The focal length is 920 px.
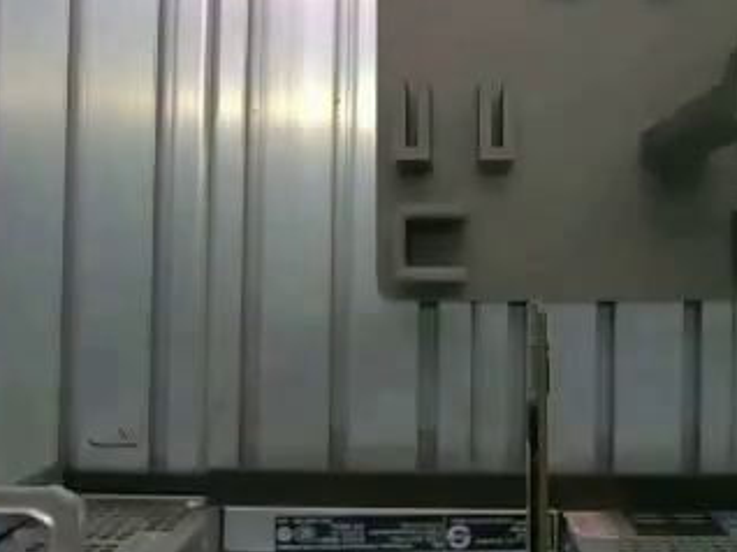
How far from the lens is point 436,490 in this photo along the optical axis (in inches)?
15.61

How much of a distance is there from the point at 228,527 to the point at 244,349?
0.251 ft

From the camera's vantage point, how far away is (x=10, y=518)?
28.9 cm

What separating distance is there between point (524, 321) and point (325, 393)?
9.5 centimetres

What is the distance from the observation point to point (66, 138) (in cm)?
42.8

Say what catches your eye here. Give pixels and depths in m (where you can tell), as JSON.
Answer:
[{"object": "ram", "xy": [536, 427]}, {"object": "fixture plate", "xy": [606, 52], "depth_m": 0.398}]

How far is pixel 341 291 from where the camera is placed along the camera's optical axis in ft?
1.366

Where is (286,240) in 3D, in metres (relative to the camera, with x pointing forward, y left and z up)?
(0.419, 0.036, 0.016)

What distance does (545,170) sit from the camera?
40.2cm

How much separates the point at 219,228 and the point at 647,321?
0.197m

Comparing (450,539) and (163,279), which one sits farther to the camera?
(163,279)

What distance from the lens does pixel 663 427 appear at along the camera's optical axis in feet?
1.323

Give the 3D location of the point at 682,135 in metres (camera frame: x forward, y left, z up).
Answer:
(0.333, -0.118, 0.053)

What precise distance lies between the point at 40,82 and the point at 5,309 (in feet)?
0.336

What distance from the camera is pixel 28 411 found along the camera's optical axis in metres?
0.428

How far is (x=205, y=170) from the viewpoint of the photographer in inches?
16.64

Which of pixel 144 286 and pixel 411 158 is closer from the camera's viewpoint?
pixel 411 158
